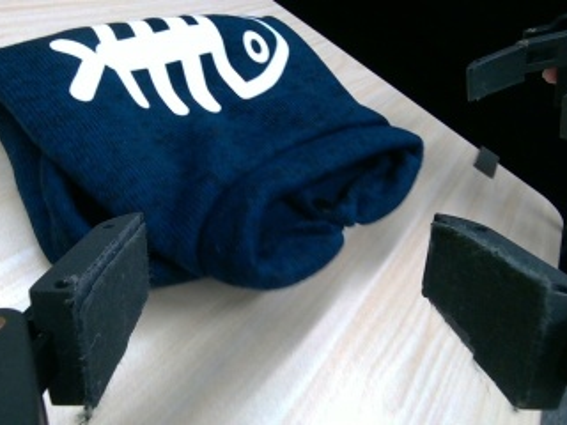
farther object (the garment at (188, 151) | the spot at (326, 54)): the spot at (326, 54)
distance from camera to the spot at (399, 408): 7 inches
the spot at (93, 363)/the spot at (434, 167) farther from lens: the spot at (434, 167)
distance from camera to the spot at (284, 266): 6 inches
